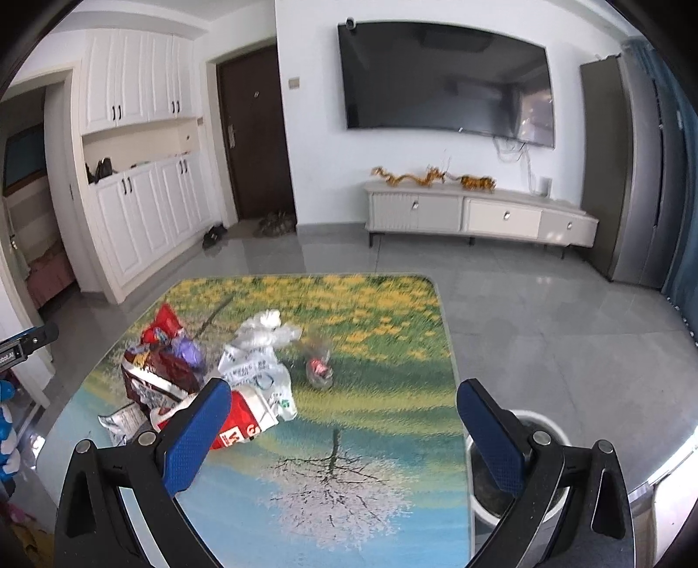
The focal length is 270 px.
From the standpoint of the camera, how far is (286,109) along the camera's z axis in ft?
5.232

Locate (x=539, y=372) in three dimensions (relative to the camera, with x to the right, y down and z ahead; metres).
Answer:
(0.730, 0.254, 0.789)

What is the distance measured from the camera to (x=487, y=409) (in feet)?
0.262

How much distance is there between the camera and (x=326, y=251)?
1808 millimetres

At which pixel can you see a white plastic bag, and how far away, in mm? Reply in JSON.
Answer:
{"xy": [259, 353], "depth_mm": 306}

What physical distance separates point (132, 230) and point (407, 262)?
2.059 m

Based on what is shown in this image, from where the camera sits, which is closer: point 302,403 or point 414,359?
point 302,403

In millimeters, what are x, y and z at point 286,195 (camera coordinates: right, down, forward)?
(-596, -1113, 2542)

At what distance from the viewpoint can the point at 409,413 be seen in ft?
0.838

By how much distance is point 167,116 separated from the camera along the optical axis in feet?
5.221

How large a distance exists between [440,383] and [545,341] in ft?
3.238

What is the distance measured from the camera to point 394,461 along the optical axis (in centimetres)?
21.3

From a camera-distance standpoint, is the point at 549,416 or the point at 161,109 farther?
the point at 161,109

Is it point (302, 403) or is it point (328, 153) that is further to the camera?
point (328, 153)

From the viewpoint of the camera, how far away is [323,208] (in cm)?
200.1

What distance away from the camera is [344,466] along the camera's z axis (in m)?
0.214

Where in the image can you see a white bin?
[502,494]

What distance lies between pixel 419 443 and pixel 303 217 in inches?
81.97

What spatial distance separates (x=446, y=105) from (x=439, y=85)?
0.150 meters
